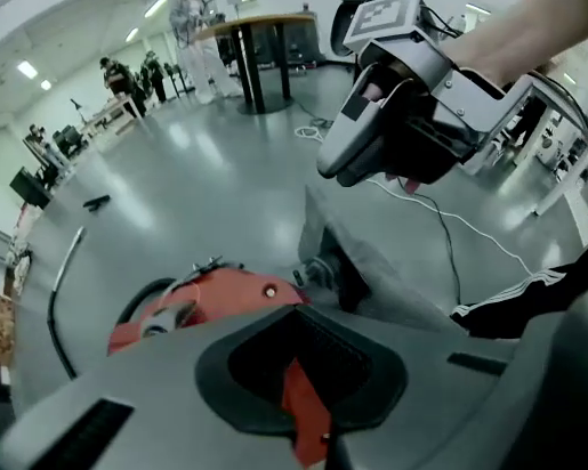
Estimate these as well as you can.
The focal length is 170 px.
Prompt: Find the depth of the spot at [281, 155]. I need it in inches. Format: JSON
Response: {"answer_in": 37.3}

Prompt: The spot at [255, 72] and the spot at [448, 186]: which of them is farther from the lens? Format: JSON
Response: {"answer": "spot at [255, 72]"}

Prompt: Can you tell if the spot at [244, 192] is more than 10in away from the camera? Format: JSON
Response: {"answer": true}

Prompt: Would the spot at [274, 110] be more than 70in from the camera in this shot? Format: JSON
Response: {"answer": false}

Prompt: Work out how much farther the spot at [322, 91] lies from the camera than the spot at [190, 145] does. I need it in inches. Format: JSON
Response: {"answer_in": 16.6}

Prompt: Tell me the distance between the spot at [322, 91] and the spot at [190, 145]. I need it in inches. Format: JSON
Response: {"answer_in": 59.2}

